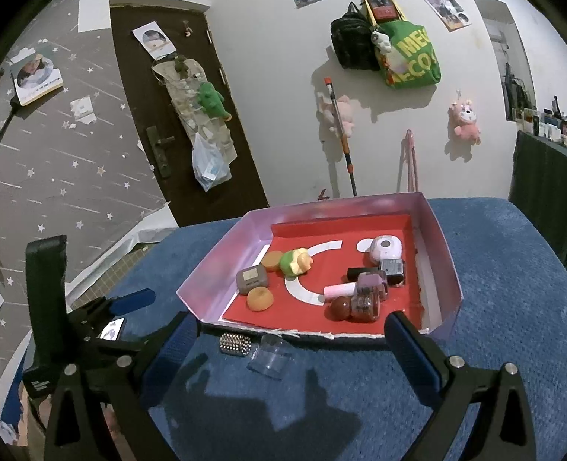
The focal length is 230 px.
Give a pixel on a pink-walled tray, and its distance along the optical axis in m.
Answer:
(214, 272), 0.338 m

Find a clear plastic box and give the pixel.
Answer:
(272,358)

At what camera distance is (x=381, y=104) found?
108.1 centimetres

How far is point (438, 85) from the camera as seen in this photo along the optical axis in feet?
2.826

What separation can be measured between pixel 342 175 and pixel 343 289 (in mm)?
1290

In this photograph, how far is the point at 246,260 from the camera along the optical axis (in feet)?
1.354

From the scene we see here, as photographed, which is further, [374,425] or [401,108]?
[401,108]

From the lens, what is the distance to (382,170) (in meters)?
1.299

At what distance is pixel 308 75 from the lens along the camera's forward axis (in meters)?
1.139

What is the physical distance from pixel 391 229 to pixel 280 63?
132.7 cm

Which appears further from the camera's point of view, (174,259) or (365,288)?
(174,259)

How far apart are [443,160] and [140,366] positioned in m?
1.519

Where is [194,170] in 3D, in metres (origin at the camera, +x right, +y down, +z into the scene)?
(-0.456, -0.311, 1.086)

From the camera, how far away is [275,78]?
1.218 metres

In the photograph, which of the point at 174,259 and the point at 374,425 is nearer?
the point at 374,425

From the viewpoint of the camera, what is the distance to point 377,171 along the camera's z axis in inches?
51.92

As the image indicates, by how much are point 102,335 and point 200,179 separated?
35.76 inches

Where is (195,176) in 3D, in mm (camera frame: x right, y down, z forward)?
(-464, -288, 1121)

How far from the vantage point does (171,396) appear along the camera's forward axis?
0.200 meters
